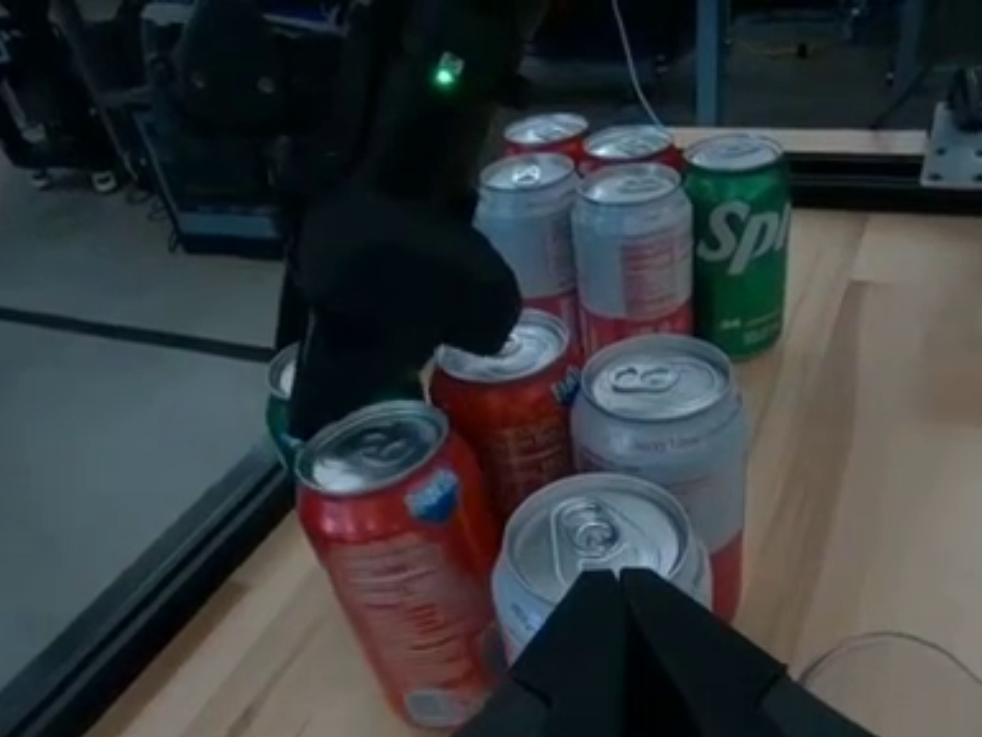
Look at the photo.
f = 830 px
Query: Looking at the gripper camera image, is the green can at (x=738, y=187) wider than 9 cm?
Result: No.
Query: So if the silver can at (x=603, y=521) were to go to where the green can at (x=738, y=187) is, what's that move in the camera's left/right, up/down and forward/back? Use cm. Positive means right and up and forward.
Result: (+9.0, +16.7, +19.8)
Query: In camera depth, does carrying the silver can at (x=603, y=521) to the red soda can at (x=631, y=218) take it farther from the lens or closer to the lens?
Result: farther
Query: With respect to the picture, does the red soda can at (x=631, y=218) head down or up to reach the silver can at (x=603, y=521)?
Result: down
